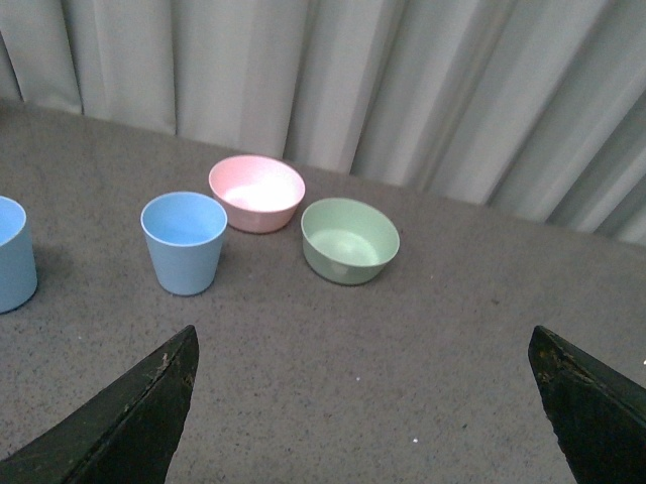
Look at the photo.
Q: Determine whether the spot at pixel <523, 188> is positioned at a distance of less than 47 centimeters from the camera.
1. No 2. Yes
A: 1
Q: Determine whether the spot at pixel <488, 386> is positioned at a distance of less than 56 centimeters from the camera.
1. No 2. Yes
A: 2
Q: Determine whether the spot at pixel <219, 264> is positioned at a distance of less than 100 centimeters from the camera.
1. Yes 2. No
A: 1
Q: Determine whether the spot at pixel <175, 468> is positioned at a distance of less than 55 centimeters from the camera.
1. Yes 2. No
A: 1
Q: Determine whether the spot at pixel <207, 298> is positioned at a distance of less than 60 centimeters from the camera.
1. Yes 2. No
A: 1
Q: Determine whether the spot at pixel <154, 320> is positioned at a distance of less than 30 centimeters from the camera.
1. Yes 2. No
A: 2
